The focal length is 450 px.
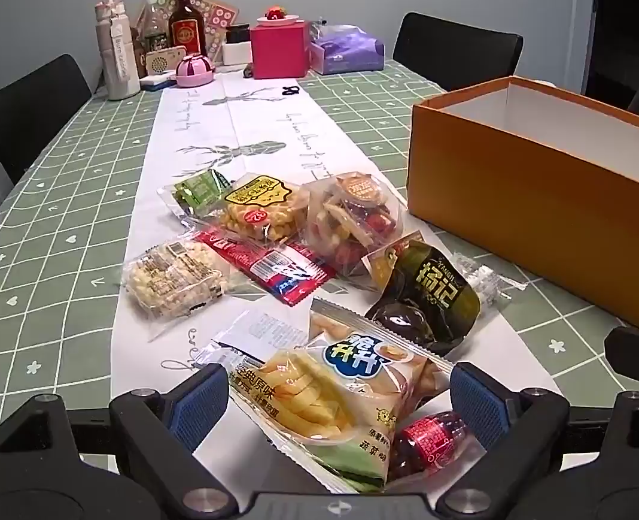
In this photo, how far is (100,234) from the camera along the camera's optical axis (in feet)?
1.469

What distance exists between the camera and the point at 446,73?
37.55 inches

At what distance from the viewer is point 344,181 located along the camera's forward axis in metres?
0.365

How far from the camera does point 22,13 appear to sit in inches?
35.95

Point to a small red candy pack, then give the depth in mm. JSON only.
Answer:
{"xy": [432, 440], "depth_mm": 213}

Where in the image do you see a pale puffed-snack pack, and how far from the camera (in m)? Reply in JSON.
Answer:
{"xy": [172, 278], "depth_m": 0.347}

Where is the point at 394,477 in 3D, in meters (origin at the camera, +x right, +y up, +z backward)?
(0.038, -0.111, -0.208)

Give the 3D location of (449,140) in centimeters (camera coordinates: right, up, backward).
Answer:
(11.3, 10.5, -37.1)

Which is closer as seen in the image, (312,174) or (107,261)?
(107,261)

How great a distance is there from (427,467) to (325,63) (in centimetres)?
89.6

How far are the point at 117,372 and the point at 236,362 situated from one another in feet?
0.303

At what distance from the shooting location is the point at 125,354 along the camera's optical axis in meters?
0.306

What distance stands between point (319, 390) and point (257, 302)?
0.150 metres

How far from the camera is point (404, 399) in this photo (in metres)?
0.218

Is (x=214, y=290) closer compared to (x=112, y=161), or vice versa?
(x=214, y=290)

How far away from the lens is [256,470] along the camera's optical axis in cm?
23.2

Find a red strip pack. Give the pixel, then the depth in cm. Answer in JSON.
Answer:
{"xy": [265, 263], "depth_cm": 37.4}

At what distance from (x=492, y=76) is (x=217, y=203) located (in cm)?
69.2

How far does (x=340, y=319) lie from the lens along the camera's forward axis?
0.933 feet

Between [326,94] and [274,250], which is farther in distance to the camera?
[326,94]
